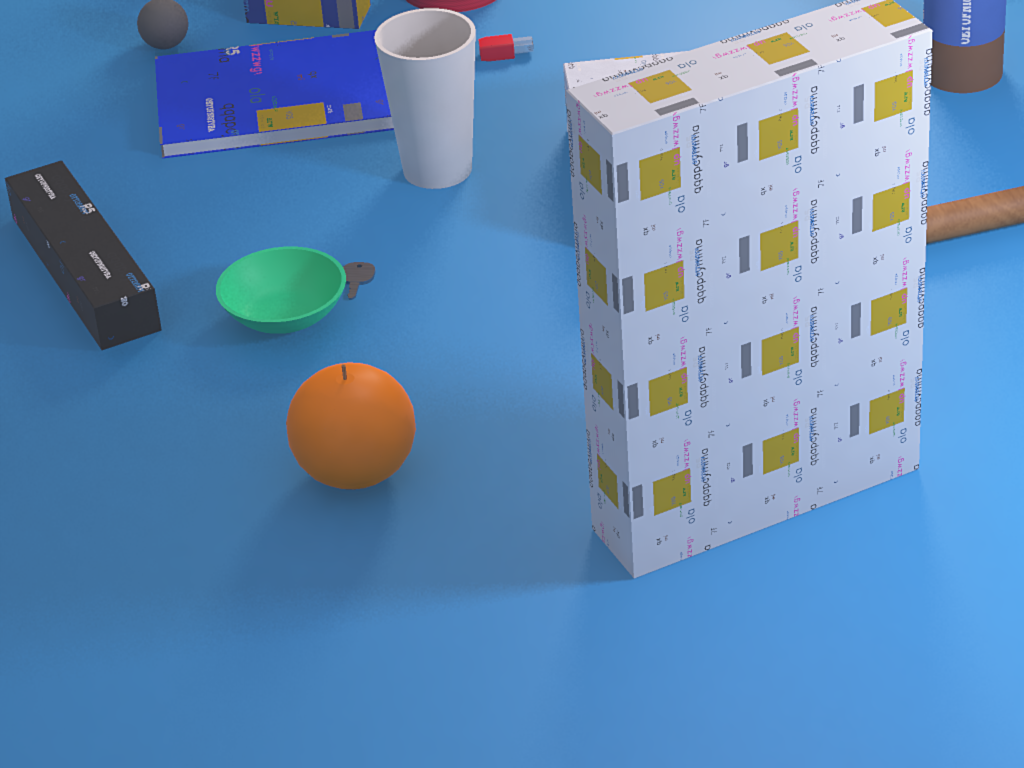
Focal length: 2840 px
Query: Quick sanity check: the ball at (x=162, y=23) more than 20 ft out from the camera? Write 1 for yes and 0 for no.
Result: 0
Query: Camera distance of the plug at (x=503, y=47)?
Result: The camera is 7 ft from the plug at (x=503, y=47).
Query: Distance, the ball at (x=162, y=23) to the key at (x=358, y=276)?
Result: Around 1 ft, point to point.
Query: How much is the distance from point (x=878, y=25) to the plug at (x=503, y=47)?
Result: Around 2 ft, point to point.
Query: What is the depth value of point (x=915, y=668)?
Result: Estimated at 5 ft.
